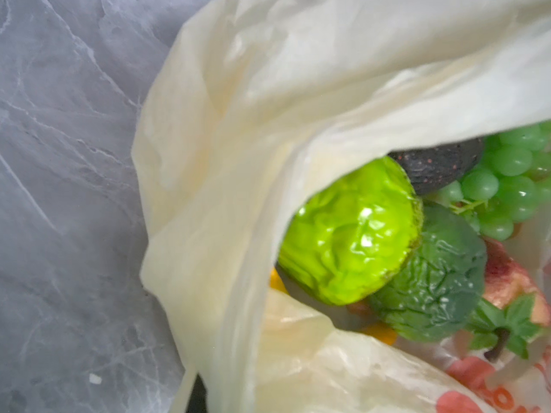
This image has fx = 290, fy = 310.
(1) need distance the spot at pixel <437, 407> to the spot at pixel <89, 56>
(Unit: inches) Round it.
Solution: Roughly 9 in.
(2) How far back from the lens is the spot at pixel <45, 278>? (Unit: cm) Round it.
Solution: Somewhere near 12 cm.
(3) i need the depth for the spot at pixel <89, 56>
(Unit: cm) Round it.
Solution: Looks like 15 cm.
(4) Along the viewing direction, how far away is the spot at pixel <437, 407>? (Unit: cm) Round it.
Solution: 13 cm from the camera.
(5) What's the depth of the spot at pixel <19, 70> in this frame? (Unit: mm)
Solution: Close to 134 mm.
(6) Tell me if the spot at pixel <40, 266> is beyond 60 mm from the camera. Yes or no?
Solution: yes
